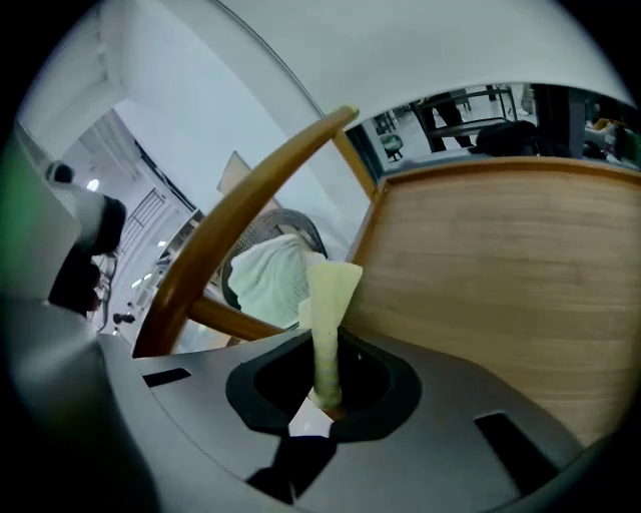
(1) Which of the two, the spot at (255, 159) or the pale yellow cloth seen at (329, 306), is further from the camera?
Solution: spot at (255, 159)
